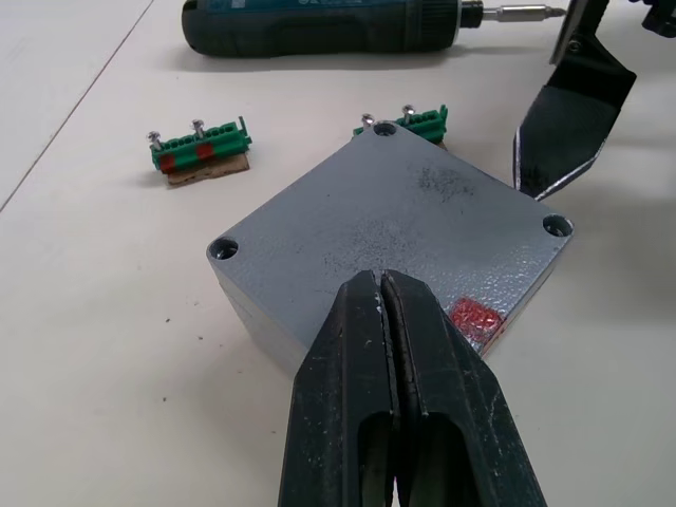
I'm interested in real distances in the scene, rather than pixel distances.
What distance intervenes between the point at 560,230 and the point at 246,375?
0.12 metres

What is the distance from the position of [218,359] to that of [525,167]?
0.13 meters

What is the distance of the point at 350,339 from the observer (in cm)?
6.9

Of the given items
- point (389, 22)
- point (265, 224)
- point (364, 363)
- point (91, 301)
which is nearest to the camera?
point (364, 363)

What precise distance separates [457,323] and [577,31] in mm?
135

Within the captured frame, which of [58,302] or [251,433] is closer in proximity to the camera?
[251,433]

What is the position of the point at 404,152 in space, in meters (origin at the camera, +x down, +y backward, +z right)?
(-0.034, -0.141, 0.022)

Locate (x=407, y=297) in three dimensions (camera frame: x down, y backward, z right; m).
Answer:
(0.009, -0.082, 0.014)

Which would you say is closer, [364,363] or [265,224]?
[364,363]

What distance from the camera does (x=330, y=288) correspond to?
4.28 inches

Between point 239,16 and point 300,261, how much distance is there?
0.22 metres

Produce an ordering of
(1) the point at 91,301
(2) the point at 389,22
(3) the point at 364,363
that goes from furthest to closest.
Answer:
(2) the point at 389,22, (1) the point at 91,301, (3) the point at 364,363

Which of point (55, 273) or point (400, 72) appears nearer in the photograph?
point (55, 273)

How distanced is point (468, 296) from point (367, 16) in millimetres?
211

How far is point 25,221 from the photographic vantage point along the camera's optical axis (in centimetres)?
20.3

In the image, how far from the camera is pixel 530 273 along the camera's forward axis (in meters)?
0.11

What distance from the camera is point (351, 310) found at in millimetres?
78

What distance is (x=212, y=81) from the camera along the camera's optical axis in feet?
0.87

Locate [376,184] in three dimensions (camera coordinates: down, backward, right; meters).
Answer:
(-0.022, -0.132, 0.012)

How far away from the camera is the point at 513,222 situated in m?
0.12

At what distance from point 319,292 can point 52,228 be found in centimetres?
16.3

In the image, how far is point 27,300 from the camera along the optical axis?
175 millimetres

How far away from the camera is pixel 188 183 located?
0.698ft
